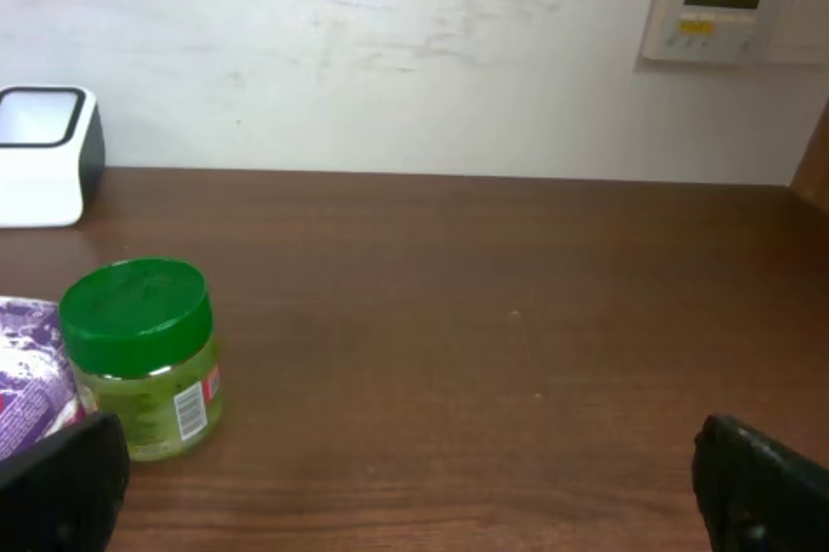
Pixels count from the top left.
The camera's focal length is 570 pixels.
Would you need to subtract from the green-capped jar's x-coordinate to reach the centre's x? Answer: no
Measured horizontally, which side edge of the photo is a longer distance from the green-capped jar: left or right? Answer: right
